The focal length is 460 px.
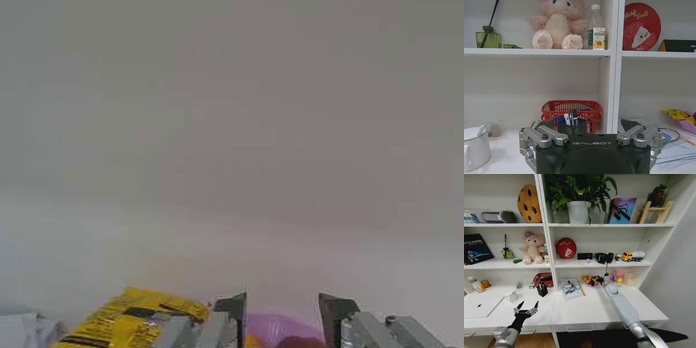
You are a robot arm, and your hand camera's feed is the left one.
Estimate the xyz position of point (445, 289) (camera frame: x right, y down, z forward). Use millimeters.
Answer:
(196, 106, 395)

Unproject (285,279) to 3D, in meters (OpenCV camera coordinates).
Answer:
(0.052, 0.101, 0.424)

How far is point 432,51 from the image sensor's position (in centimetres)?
37.1

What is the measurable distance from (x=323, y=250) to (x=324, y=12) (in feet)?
0.69

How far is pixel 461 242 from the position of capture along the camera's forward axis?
38.9cm

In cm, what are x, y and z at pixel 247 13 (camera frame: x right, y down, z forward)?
(1.4, -13.6, 39.3)

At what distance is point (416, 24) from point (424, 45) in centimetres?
1.8

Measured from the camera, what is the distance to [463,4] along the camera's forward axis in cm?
36.5

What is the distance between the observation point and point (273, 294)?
42.6 cm

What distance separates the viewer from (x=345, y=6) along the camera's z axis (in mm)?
379

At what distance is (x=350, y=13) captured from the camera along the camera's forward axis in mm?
379

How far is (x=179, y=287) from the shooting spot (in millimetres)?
448

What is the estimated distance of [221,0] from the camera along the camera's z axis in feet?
1.30

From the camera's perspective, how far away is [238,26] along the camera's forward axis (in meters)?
0.40
